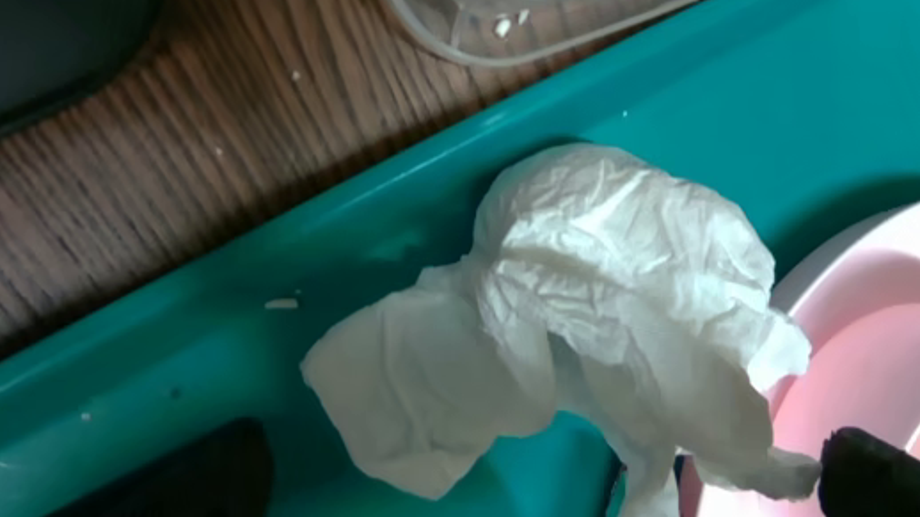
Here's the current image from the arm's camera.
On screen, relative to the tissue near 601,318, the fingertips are lower.
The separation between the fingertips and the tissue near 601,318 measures 2.4 centimetres.
